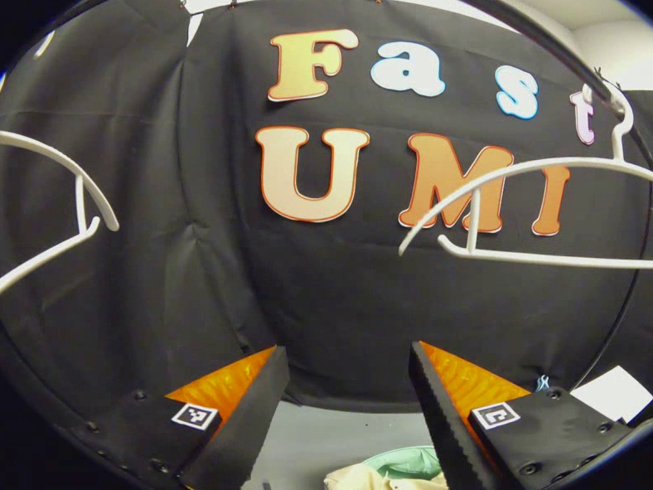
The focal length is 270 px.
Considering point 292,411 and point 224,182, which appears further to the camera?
point 292,411

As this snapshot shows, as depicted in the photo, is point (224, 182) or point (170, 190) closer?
point (170, 190)

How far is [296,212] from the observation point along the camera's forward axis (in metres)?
0.767

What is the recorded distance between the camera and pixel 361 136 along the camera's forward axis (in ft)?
2.200

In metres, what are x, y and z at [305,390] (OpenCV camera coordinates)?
(-0.111, 0.761, 1.056)

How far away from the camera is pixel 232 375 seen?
11.2 cm

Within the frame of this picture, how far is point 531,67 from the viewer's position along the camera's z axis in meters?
0.500

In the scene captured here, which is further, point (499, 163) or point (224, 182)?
point (224, 182)

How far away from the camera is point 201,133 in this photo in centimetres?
68.5

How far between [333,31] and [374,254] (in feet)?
2.764

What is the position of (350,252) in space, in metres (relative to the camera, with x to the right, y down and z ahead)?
(0.074, 0.026, 0.801)

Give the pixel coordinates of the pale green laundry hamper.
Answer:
[413,463]

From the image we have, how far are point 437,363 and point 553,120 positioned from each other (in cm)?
98.7

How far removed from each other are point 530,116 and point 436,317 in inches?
33.68

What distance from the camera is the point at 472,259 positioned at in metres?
0.745

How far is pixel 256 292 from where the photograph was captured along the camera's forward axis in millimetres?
936

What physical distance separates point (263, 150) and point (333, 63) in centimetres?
37.2

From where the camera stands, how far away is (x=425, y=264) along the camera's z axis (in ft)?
2.558
